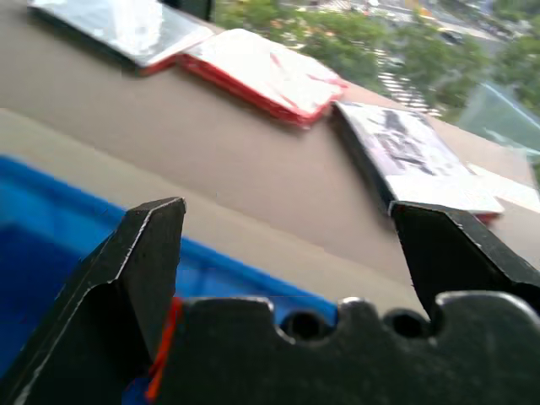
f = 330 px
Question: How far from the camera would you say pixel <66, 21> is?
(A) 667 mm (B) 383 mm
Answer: B

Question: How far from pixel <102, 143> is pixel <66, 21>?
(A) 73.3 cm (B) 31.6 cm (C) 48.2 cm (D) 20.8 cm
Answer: D

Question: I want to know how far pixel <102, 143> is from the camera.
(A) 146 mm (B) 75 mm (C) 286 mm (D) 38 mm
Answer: C

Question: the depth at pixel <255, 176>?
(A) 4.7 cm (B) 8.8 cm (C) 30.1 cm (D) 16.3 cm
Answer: C

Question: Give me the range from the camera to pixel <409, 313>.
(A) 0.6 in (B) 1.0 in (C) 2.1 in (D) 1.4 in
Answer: C

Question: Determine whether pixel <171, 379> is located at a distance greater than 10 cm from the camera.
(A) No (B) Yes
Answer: A

